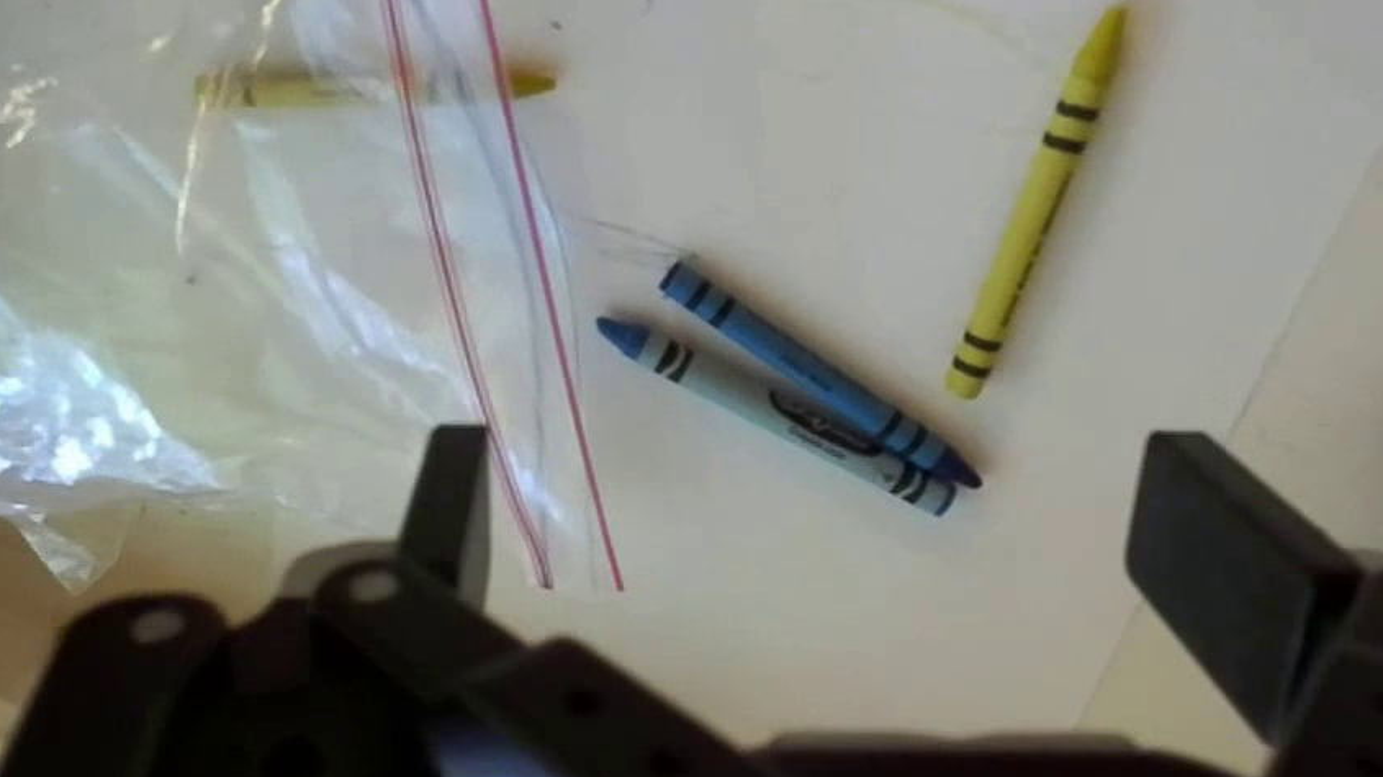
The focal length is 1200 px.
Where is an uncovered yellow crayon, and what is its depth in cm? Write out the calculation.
Pixel: (1031, 216)
Endpoints: (961, 397), (1119, 6)
Apparent size = √((1119 − 961)² + (397 − 6)²) = 422 px
True size ≈ 8.5 cm
Depth = focal length × true size ÷ apparent size = 1200 × 8.5 ÷ 422 = 24.2 cm
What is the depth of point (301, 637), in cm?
11.4
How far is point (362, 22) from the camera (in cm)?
26.3
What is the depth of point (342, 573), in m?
0.114
